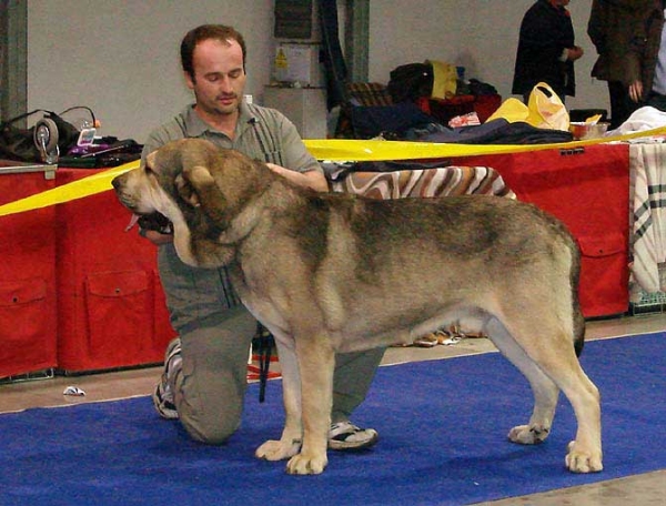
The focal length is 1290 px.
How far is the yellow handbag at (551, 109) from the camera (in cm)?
821.9
